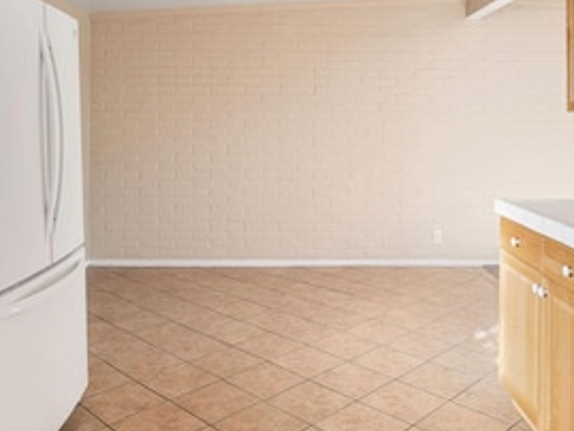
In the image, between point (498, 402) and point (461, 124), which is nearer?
point (498, 402)

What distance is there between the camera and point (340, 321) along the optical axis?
3.87 meters

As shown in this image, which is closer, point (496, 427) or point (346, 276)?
point (496, 427)

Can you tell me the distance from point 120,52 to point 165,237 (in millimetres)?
1748

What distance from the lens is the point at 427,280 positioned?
4.72 metres

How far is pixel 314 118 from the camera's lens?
4989 mm

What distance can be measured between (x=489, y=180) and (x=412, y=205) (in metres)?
0.71

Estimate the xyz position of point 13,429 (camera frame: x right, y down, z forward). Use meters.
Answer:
(-0.93, 0.71, 2.08)

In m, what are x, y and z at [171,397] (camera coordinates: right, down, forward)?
(-0.54, 0.83, 2.86)

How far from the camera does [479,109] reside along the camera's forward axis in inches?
193

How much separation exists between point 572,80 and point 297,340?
211 cm

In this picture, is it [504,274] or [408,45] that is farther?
[408,45]

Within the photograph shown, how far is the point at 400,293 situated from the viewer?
442cm

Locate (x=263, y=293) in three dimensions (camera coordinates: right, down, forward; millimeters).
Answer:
(-174, 551, 4446)

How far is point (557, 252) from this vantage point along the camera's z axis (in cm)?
207

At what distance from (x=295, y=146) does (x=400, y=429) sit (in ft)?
9.63

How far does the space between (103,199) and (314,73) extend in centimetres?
225

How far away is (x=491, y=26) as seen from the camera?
4.77 m

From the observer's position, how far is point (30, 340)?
2137 mm

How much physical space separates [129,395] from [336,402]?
0.98 metres

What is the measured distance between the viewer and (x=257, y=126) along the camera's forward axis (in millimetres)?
5045
